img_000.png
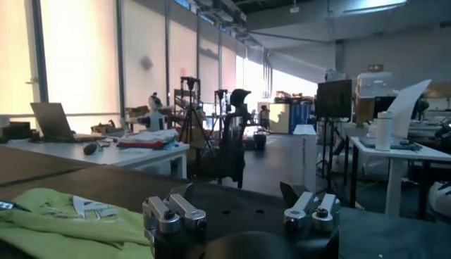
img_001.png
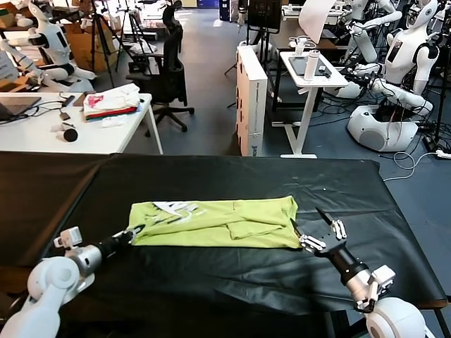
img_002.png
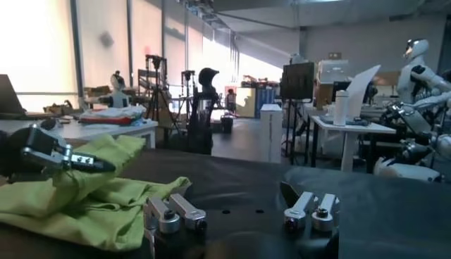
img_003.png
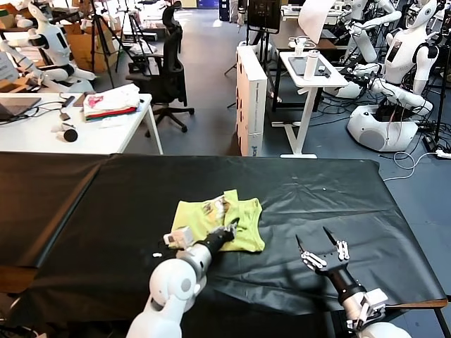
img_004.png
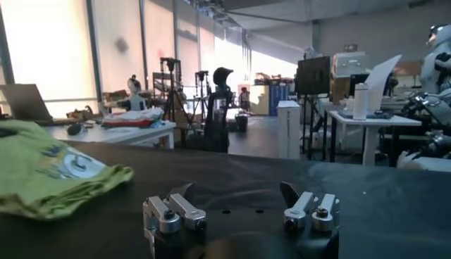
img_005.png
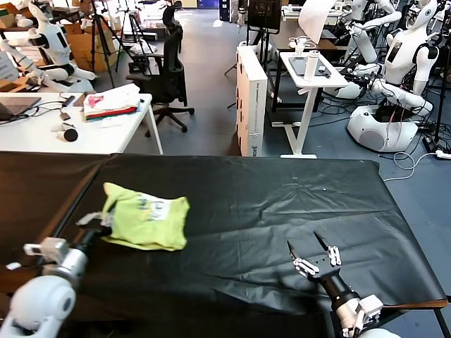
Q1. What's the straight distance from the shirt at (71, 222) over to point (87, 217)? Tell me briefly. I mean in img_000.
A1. Somewhere around 3.5 cm.

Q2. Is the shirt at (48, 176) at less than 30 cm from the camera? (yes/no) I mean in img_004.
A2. No.

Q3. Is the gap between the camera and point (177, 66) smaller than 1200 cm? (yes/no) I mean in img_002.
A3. Yes.

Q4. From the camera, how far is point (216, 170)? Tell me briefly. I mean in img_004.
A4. Looks like 56.9 cm.

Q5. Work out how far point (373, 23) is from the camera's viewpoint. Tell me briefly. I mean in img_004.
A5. 637.4 cm, roughly.

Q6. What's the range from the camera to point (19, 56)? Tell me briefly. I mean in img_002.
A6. 301.9 cm from the camera.

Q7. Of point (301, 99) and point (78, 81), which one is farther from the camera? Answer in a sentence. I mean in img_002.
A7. Point (78, 81) is deeper.

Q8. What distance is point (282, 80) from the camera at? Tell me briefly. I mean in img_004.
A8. About 709.2 cm.

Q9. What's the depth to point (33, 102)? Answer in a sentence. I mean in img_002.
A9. It's roughly 321.5 cm from the lens.

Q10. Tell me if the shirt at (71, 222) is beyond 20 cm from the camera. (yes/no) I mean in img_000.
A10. Yes.

